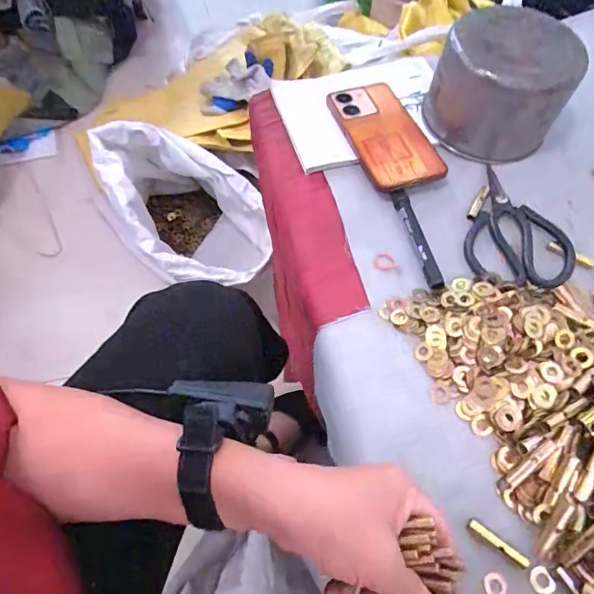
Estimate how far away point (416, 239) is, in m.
0.433
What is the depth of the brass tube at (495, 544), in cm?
31.6
